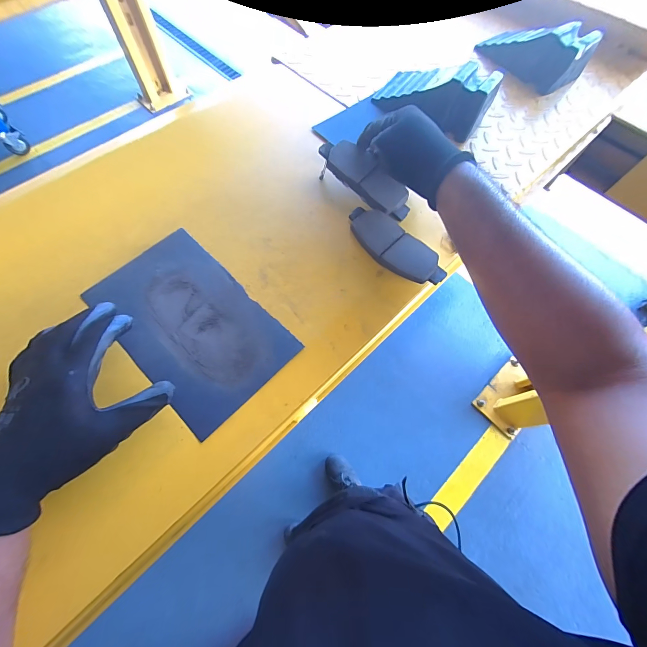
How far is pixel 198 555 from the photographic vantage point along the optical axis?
117.9 cm

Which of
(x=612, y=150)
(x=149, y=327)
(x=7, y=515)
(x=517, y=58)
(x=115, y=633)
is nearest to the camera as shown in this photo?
(x=7, y=515)

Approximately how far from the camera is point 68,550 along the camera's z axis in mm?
266

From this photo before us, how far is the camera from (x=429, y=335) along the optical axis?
60.41 inches

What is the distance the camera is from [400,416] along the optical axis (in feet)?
4.60

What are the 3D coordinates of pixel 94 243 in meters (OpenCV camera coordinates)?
(-0.286, -0.099, 0.387)

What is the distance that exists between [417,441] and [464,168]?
4.226 feet

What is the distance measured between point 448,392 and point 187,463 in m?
1.34

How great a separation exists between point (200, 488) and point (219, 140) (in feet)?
1.54

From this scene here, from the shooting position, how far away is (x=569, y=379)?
25.3 cm

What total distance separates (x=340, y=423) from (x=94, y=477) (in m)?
1.17

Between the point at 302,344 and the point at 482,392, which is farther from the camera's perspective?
the point at 482,392

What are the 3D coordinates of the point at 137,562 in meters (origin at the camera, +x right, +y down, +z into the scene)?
(-0.168, 0.215, 0.280)

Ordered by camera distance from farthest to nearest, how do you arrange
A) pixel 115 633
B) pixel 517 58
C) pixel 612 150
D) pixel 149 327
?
1. pixel 115 633
2. pixel 612 150
3. pixel 517 58
4. pixel 149 327

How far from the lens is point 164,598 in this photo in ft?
3.73

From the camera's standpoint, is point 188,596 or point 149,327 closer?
point 149,327

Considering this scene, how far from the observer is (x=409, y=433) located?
4.509 feet

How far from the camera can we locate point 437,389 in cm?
142.7

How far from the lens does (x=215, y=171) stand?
0.45 meters

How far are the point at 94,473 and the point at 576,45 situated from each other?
2.885 feet

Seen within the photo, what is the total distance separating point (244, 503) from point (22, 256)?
3.828ft

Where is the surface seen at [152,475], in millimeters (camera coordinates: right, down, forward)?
(-160, 142, 289)

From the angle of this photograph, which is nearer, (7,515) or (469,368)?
(7,515)
